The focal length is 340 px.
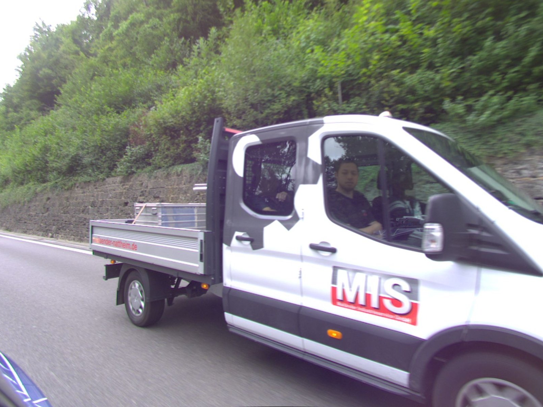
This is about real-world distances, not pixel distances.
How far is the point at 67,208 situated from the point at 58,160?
2.99m

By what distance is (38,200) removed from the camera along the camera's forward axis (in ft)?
70.7

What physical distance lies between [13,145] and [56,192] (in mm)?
24195

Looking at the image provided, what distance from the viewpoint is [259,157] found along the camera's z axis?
302cm

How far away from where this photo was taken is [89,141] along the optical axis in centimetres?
1666

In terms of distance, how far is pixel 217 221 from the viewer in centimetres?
320

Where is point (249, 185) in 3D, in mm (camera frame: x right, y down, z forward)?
(-196, -165, 3140)

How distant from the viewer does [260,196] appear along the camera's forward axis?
2.88 metres

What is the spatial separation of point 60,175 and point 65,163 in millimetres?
2278

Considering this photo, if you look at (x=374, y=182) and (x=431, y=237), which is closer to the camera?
(x=431, y=237)

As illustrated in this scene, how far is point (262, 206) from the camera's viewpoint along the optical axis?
2928mm

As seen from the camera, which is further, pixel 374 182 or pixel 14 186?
pixel 14 186

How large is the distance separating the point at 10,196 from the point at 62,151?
11155 millimetres

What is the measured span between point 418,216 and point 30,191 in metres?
26.3

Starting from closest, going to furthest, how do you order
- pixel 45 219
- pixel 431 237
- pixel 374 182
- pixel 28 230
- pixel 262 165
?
pixel 431 237 → pixel 262 165 → pixel 374 182 → pixel 45 219 → pixel 28 230

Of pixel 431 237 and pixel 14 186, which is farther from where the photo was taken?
pixel 14 186

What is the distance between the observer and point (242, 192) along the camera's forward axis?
3.11 meters

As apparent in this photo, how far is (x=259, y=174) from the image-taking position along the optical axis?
2911mm

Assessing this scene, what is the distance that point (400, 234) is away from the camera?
239 cm

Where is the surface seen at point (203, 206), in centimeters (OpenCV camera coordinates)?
(-68, 3, 343)

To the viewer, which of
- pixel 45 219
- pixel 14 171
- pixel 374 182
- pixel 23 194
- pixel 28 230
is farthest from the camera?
pixel 14 171

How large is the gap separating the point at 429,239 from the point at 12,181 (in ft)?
112

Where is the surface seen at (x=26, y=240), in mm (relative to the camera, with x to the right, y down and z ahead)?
(-12604, 1870, 17821)
